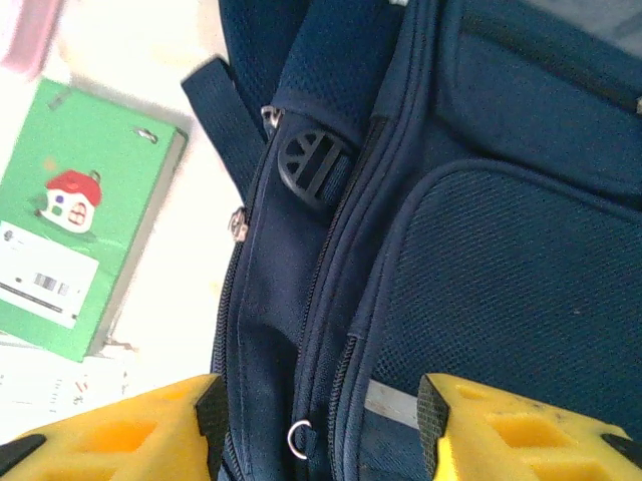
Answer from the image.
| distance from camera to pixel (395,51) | 6.7 in |
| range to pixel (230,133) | 7.9 in |
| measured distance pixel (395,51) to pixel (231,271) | 4.7 in |
